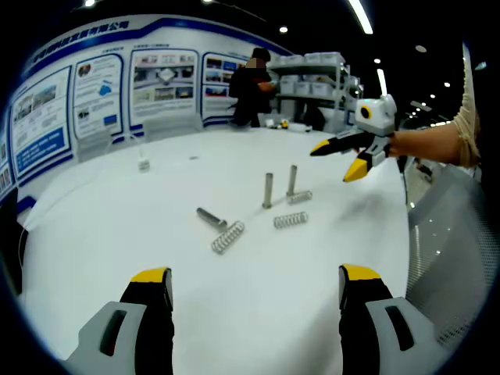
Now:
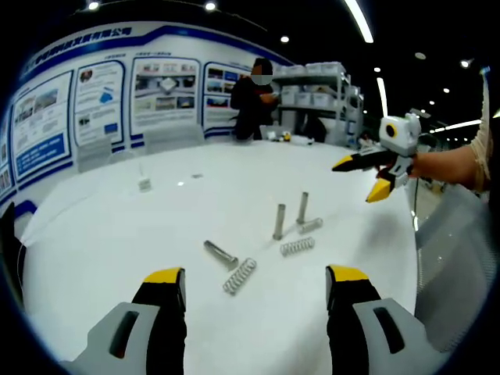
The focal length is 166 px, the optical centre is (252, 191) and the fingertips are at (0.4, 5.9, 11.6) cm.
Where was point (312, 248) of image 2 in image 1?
[304, 222]
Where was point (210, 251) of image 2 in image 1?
[201, 216]
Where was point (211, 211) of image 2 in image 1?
[205, 185]
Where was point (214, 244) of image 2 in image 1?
[205, 210]
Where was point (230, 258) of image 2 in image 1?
[218, 220]
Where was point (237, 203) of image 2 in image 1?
[230, 179]
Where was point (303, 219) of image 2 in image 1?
[292, 191]
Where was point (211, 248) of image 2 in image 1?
[202, 213]
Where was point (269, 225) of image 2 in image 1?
[260, 196]
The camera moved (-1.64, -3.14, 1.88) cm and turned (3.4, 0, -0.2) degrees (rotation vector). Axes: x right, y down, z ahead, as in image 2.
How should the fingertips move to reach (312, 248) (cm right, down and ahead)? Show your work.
Match in image 1: (304, 222)
Lens distortion: too large to triangulate
Depth ≈ 23.2 cm
Right of the camera ≈ 9.1 cm
Down from the camera ≈ 8.6 cm
From the fingertips = (right, down, depth) − fingertips = (9.1, 8.6, 23.2) − (0.4, 5.9, 11.6) = (8.7, 2.7, 11.6) cm
Would closing now pinch that exact spot? no
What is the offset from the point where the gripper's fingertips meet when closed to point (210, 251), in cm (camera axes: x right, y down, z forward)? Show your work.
Match in image 1: (201, 216)
Lens distortion: too large to triangulate
Depth ≈ 21.7 cm
Right of the camera ≈ -5.9 cm
Down from the camera ≈ 8.4 cm
From the fingertips = (right, down, depth) − fingertips = (-5.9, 8.4, 21.7) − (0.4, 5.9, 11.6) = (-6.3, 2.5, 10.1) cm
Would closing now pinch that exact spot? no
